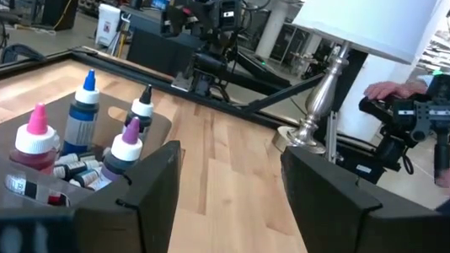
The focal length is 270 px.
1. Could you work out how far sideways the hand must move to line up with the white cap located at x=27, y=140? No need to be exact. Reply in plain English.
For the fingers to line up with the white cap located at x=27, y=140, the hand should shift 145 millimetres to the left.
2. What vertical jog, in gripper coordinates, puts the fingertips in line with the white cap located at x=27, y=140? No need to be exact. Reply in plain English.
The up/down offset of the white cap located at x=27, y=140 from the tool axis, in the gripper frame, is 37 millimetres down.
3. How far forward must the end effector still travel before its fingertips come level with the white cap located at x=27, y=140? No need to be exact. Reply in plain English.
The remaining forward travel before the fingers are even with the white cap located at x=27, y=140 is 83 millimetres.
